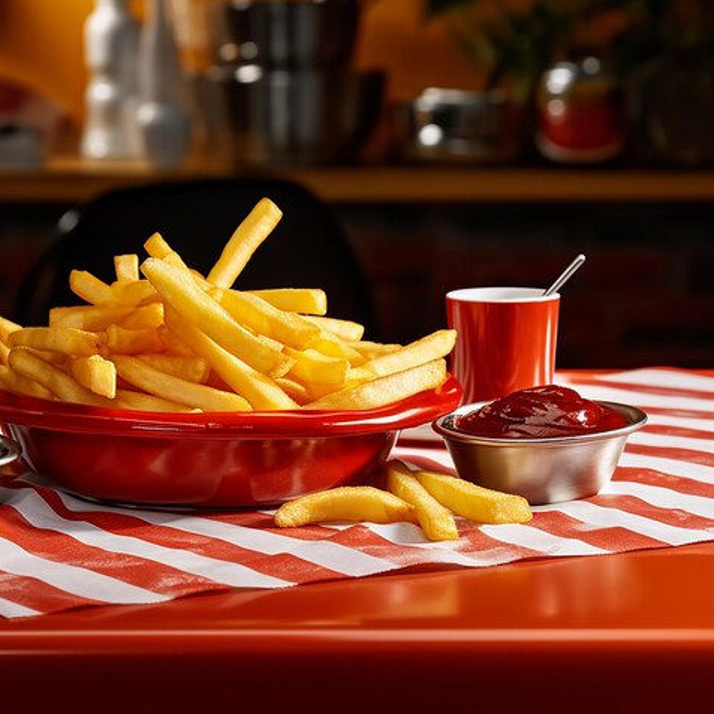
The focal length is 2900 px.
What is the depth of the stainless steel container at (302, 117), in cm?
249.0
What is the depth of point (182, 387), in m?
1.051
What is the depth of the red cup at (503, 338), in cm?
119.8
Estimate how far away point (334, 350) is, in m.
1.083
